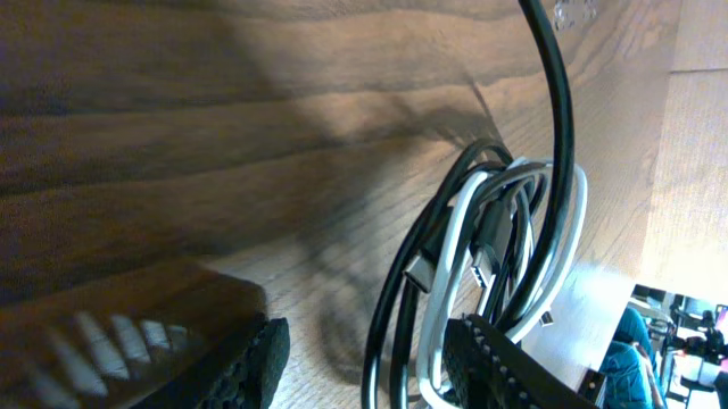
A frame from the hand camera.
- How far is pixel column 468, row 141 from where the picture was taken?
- Approx. 16 centimetres.
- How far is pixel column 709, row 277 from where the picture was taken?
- Approx. 66 centimetres.
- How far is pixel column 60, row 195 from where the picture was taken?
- Approx. 6 centimetres.
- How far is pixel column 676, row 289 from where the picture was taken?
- Approx. 70 centimetres.
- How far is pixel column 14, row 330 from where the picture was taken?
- Approx. 6 centimetres.
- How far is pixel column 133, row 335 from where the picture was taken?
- Approx. 7 centimetres.
